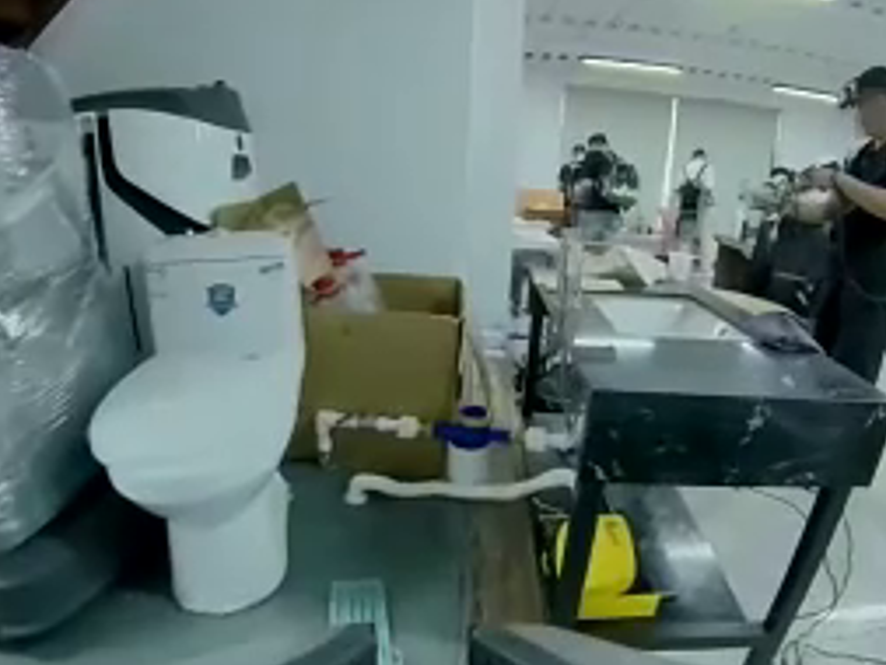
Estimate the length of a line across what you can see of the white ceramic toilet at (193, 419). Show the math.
Real size ~ 38.0 cm
Opposite edges: (97, 411), (289, 427)
Apparent size = sqrt((289 - 97)**2 + (427 - 411)**2) = 193 px
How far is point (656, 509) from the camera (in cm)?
133.8
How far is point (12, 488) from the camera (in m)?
0.87
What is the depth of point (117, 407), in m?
0.95
